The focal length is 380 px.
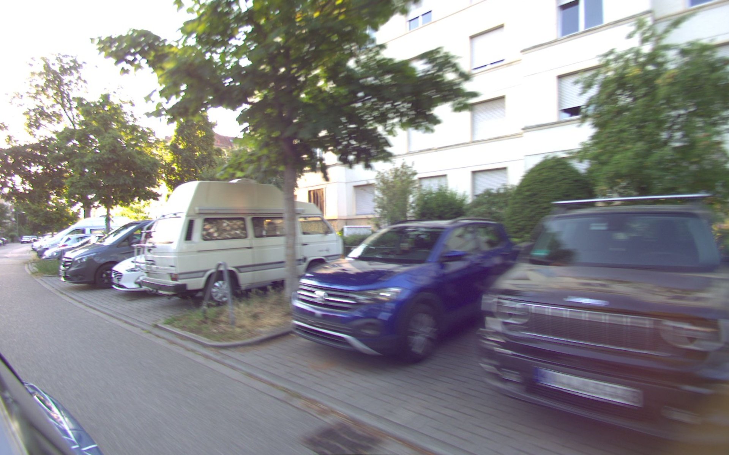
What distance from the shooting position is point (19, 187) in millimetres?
21401

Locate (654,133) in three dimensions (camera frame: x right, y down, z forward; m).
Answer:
(6.95, -2.13, 8.91)

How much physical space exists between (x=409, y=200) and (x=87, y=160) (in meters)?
11.8

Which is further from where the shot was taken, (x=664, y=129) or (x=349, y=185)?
(x=349, y=185)

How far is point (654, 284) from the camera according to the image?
2.52 metres

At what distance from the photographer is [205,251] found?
7.21m

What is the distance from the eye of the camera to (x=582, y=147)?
13.6 metres

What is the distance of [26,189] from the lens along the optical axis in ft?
70.0

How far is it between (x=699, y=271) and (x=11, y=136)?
30.7 meters

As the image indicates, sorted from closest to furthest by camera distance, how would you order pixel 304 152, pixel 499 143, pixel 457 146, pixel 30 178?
1. pixel 304 152
2. pixel 499 143
3. pixel 457 146
4. pixel 30 178

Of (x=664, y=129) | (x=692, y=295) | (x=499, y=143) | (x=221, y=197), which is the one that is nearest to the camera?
(x=692, y=295)

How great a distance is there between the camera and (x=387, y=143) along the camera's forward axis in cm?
645

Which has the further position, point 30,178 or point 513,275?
point 30,178

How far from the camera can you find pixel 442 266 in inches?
177

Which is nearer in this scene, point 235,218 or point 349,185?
point 235,218

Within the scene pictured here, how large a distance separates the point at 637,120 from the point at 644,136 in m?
0.46

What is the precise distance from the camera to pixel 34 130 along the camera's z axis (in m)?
21.6

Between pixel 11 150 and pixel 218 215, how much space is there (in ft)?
66.2

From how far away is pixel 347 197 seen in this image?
72.7 ft

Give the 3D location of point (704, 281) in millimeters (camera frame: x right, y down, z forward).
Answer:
(2297, 357, 2519)

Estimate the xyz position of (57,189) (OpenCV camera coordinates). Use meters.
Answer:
(-18.11, -2.18, 22.77)

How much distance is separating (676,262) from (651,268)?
0.31 metres

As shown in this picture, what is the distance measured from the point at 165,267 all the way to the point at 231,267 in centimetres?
118
